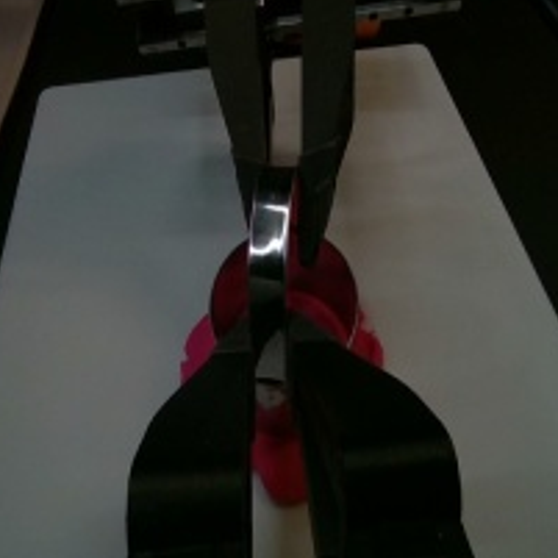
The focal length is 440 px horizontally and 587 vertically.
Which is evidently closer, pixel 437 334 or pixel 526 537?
pixel 526 537

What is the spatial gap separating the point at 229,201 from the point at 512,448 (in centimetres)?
15.6

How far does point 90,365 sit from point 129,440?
3.4 cm

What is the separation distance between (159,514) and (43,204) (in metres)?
0.207

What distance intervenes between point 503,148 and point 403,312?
111 mm

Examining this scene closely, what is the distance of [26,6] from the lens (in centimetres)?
31.8

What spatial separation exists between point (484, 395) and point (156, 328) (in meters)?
0.145

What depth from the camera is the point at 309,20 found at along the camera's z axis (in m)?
0.158

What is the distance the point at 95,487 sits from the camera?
167 millimetres

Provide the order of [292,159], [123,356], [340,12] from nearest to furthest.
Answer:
[340,12] < [123,356] < [292,159]

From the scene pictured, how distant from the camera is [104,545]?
0.520 feet

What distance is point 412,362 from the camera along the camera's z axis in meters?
0.193

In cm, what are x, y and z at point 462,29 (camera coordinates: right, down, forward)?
(12.9, -13.2, 30.7)

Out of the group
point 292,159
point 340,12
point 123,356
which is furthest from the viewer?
point 292,159

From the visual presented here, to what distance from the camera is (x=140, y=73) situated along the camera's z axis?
0.283 metres

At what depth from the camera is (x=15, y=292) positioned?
0.205 metres

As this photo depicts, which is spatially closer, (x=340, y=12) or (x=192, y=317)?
(x=340, y=12)

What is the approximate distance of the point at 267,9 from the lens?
0.169 metres

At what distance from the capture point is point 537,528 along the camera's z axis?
0.539ft

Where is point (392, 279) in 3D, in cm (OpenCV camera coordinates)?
(5.5, 0.0, 21.2)

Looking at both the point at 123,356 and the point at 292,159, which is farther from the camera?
the point at 292,159

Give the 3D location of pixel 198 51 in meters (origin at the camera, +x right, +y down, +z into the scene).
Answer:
(-0.055, -0.117, 0.293)

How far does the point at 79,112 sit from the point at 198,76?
0.077 meters
